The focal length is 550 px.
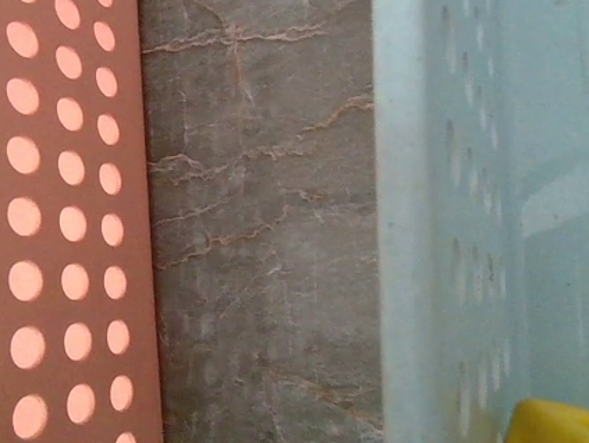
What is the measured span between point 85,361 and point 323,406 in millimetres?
61

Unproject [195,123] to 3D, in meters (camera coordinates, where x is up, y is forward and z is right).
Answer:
(0.030, 0.164, -0.030)

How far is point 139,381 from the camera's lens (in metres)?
0.15

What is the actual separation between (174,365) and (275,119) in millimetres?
78

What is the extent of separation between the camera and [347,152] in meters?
0.14

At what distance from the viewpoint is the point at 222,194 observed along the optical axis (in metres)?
0.16

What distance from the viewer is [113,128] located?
6.11 inches

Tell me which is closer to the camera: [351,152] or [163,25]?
[351,152]

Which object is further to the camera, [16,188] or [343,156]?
[343,156]

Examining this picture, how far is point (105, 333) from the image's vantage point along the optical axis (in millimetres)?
139

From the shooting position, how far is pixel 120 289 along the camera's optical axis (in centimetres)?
14.8

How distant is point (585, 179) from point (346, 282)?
59 mm

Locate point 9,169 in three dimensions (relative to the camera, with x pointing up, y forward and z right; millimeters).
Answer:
(12, 117, -64)

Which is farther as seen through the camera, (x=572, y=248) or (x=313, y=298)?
(x=313, y=298)

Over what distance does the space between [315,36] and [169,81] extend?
49 millimetres

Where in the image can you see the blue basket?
(419, 237)

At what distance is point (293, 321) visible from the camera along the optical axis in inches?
5.74

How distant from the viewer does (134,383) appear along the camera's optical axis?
147mm
